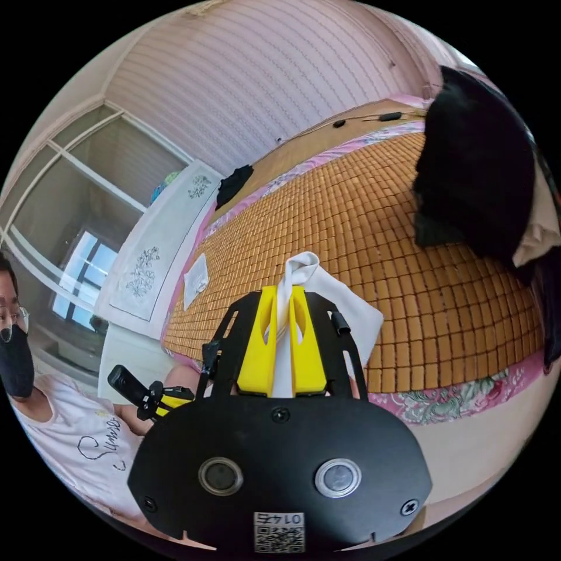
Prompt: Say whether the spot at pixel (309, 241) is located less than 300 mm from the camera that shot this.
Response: no

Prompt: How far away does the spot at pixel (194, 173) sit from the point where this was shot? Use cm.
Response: 165.7

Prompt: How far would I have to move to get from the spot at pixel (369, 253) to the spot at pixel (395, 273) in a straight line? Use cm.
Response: 9.1

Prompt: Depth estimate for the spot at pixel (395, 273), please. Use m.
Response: 0.333

